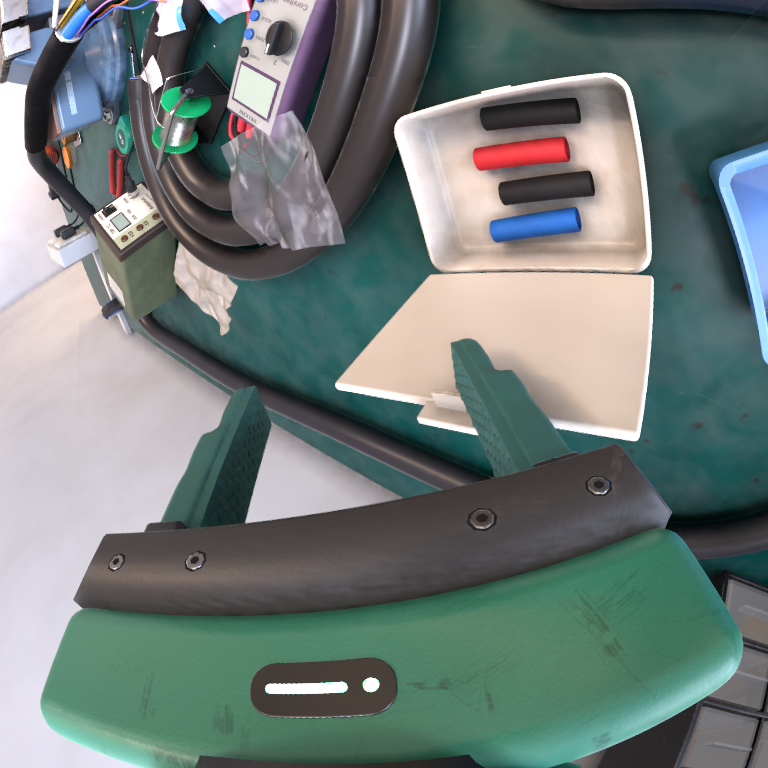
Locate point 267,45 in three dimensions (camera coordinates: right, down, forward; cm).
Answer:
(-8.6, -24.9, 20.2)

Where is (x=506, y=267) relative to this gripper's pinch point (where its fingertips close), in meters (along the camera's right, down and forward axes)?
(0.087, -0.073, 0.076)

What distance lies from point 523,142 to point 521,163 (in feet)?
0.045

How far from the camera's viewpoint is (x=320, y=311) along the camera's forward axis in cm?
42.8

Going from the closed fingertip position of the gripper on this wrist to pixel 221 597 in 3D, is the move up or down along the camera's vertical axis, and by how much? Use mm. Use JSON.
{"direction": "down", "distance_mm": 34}

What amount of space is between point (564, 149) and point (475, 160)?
5.8cm

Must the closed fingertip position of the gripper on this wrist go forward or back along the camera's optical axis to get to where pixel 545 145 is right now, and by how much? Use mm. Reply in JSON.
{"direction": "forward", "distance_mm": 32}

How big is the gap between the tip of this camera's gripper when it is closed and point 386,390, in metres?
0.033

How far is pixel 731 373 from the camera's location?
198 mm

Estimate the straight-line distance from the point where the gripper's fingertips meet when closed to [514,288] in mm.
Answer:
115

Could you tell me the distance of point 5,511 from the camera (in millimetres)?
543

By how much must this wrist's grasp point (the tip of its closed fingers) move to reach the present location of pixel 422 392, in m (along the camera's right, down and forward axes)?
(0.028, 0.003, 0.019)

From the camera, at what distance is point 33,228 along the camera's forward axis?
1.401 meters

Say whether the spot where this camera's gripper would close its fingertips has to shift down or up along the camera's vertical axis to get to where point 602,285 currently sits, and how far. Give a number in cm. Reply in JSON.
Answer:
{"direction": "up", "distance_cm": 5.2}

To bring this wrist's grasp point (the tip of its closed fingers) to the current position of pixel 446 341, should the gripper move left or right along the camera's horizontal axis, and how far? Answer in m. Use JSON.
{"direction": "right", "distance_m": 0.042}

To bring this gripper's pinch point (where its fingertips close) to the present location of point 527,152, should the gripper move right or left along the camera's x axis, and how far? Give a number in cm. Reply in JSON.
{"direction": "right", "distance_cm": 9.6}

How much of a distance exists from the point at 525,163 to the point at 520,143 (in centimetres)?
1.3

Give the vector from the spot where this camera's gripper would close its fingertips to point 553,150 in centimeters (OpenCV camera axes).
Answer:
(10.9, -13.5, 3.0)

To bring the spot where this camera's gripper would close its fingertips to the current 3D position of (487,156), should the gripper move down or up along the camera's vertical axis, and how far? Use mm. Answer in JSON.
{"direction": "up", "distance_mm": 142}

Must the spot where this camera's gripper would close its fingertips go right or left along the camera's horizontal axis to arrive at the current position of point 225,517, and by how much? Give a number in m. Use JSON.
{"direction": "left", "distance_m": 0.034}
